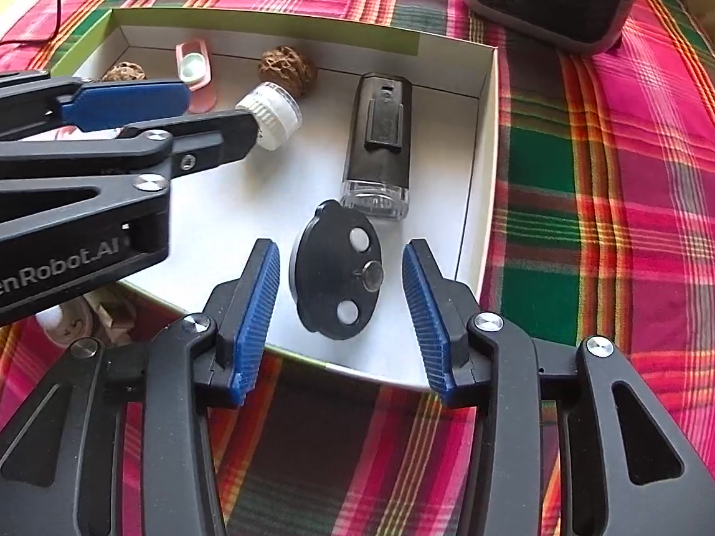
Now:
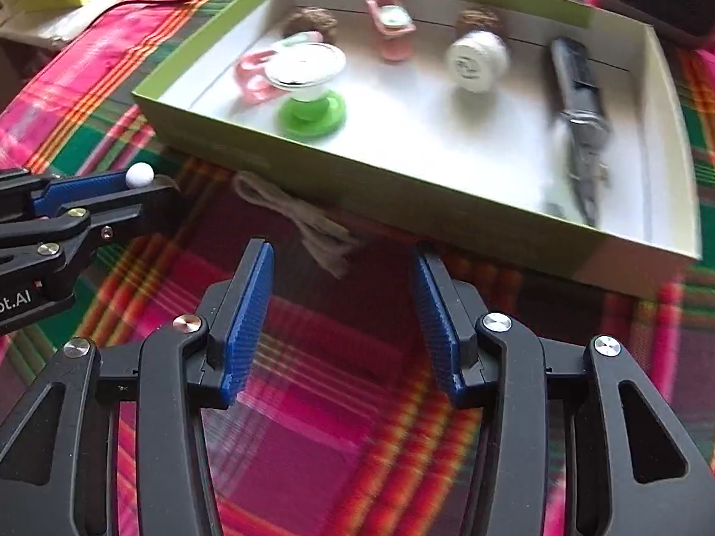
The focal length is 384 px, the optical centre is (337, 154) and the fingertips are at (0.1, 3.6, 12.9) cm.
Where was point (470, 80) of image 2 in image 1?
[260, 138]
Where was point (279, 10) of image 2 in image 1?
[115, 52]
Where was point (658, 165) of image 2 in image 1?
[472, 233]
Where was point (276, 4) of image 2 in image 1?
[109, 48]
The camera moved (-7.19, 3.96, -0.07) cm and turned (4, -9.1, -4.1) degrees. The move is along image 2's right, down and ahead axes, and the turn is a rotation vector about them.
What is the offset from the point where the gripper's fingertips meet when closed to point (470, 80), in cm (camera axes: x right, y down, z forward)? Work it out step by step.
Match in image 1: (260, 138)
Lens distortion: small
With the camera's turn undone = (260, 138) rotated by (-4, 9.1, 4.1) degrees = (322, 162)
Disparity in x = 322 - 470 = -148 px
Pixels from centre = 322 - 337 = -15 px
Depth = (focal length × move right - pixels from centre × move ahead) / disparity = (384 × (-7.19) - (-15) × (-0.07)) / (-148) = (-2760.96 - 1.05) / (-148) = -2762.01 / (-148) = 18.7 cm
Right of the camera ≈ 6.8 cm
Down from the camera ≈ -3.8 cm
Offset = (right, down, depth) - fingertips = (6.8, -3.8, 18.7) - (0.1, 3.6, 12.9) = (6.7, -7.4, 5.8) cm
Would the fingertips close on that exact spot? no
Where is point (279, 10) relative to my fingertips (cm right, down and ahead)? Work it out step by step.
Match in image 1: (115, 52)
Lens distortion: too large to triangulate
Depth by eye ≈ 25.0 cm
Right of the camera ≈ -4.0 cm
Down from the camera ≈ -9.9 cm
Offset = (right, down, depth) - fingertips = (-4.0, -9.9, 25.0) - (0.1, 3.6, 12.9) = (-4.1, -13.5, 12.1) cm
Would the fingertips close on that exact spot? no
